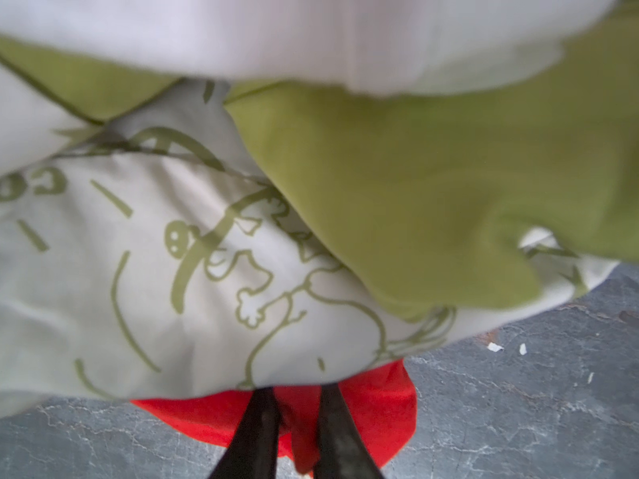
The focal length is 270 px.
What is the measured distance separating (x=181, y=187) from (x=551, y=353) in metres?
0.192

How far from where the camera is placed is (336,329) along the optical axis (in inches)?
2.19

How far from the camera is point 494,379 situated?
153 millimetres

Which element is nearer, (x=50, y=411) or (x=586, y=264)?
(x=586, y=264)

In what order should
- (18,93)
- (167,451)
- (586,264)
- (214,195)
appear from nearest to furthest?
(18,93) → (214,195) → (586,264) → (167,451)

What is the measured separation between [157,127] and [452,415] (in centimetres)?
18.0

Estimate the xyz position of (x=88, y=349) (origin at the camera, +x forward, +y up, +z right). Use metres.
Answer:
(0.050, -0.020, -0.046)

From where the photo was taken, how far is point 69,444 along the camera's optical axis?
152 mm

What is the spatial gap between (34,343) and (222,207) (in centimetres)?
4.2

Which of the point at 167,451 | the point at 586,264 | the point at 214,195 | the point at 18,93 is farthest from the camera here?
the point at 167,451

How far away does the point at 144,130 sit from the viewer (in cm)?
5.9

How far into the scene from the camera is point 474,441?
0.496ft

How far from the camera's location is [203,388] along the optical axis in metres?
0.060

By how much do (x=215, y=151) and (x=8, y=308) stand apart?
0.159 feet

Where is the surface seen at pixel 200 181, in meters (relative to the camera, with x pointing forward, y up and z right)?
(0.058, 0.013, -0.027)

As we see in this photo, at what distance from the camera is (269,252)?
57 millimetres

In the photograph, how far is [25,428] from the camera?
152 mm

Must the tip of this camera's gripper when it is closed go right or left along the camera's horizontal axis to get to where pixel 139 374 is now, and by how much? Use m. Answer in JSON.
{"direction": "left", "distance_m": 0.029}

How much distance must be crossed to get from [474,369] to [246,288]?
14.8 cm

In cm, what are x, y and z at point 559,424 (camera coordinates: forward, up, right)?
(15.2, -8.8, 12.1)

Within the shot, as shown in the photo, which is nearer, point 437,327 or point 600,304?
point 437,327

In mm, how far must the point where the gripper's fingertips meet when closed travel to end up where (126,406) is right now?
128

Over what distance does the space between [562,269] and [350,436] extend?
0.071 metres

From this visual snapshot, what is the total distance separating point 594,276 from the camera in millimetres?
83

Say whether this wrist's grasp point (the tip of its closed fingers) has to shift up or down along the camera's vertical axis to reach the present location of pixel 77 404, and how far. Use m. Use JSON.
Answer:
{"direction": "down", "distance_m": 0.046}

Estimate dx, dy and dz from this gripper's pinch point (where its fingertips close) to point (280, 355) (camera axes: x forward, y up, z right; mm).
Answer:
(-39, 24, 1)

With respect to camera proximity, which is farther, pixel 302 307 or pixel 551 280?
pixel 551 280
